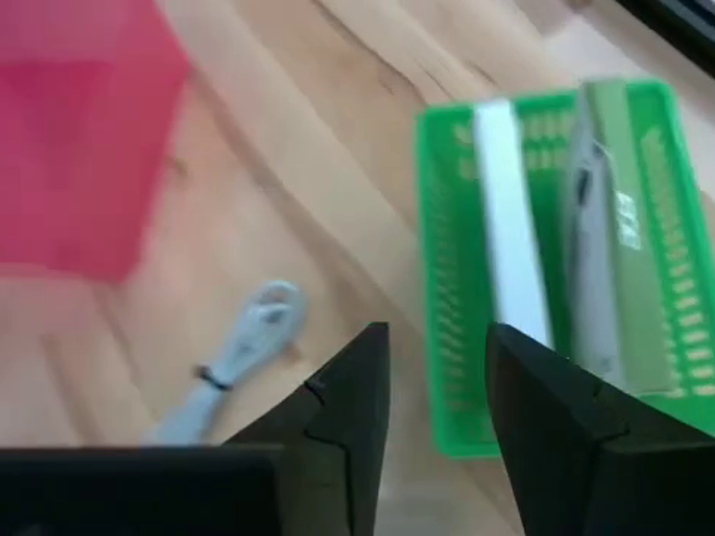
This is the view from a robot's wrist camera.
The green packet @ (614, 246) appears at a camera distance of 0.158 meters.
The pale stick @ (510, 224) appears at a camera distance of 0.169 meters.
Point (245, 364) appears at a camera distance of 0.261 meters.
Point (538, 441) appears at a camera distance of 0.076 meters.
